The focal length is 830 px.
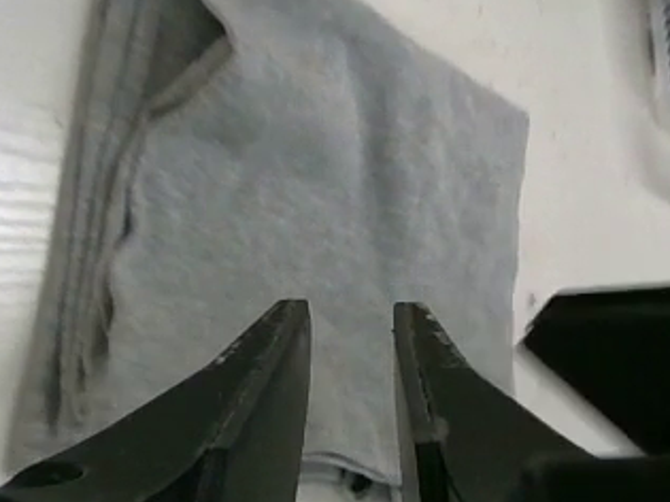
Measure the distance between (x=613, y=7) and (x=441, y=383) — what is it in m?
0.554

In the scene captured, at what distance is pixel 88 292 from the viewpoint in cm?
24.4

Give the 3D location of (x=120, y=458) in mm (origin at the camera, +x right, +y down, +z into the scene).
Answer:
(-21, 20, 81)

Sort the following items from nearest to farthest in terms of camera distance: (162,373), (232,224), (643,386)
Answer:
(643,386) → (162,373) → (232,224)

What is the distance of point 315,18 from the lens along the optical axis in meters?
0.296

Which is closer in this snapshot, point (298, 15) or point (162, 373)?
point (162, 373)

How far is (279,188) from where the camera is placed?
0.292 metres

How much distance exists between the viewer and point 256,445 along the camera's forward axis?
104 millimetres

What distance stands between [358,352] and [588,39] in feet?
1.098

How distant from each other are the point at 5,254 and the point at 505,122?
245mm

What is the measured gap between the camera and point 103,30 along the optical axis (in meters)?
0.259

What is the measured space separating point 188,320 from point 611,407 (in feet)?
0.451

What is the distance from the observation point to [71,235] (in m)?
0.244

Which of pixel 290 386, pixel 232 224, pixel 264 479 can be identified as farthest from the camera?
pixel 232 224

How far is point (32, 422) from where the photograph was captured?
229mm

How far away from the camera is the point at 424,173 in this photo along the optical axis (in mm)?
333

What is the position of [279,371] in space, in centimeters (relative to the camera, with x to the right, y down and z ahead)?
(-0.8, 1.7, 12.0)

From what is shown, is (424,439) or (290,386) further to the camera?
(290,386)

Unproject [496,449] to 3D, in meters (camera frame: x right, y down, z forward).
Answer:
(0.016, 0.019, 0.080)

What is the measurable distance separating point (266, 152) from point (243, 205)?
0.020 metres

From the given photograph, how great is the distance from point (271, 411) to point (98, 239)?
15.0 cm

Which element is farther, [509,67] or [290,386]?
[509,67]

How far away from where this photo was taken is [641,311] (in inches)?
6.81
